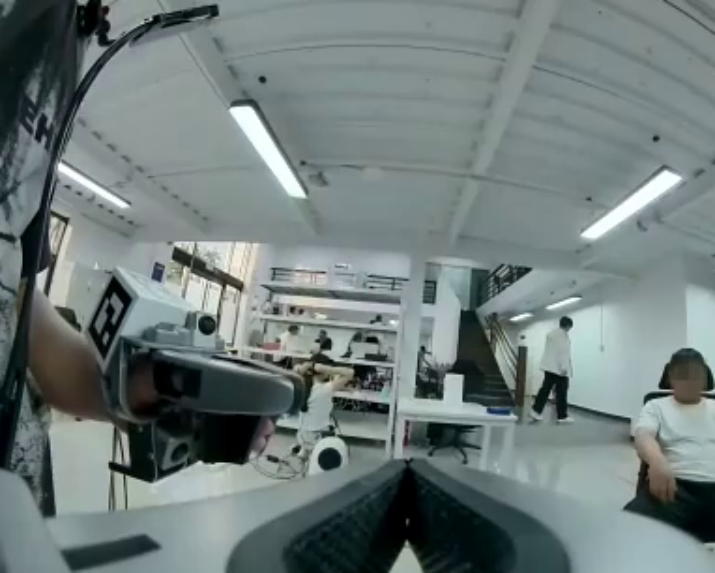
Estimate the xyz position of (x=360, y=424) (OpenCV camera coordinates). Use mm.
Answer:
(-7, 1724, 3307)

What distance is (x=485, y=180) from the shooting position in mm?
2402

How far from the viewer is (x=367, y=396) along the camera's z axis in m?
3.179

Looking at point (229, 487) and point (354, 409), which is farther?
point (354, 409)

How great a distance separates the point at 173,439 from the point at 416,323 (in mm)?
3673

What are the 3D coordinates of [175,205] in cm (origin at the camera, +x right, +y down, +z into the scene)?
(-268.9, -122.5, 391.4)

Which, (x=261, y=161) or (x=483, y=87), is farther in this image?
(x=261, y=161)

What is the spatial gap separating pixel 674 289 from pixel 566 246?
5.752ft

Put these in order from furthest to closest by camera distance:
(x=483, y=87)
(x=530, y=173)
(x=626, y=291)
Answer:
(x=626, y=291) > (x=530, y=173) > (x=483, y=87)

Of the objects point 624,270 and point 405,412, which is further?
point 624,270

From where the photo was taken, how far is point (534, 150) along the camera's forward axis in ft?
6.713

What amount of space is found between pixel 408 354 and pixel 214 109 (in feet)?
11.295

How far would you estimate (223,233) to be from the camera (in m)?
4.627

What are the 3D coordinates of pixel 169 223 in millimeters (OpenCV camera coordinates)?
(-3278, -1134, 4634)

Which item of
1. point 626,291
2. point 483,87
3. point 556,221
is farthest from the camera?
point 626,291

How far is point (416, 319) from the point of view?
12.221 feet

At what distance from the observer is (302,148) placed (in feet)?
8.942

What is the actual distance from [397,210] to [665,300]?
13.440 ft

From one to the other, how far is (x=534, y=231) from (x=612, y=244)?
108.0cm

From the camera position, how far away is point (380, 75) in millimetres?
1782

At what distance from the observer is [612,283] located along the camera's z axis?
3702 mm

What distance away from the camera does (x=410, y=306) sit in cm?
376.4

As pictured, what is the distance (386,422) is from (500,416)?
210.5cm
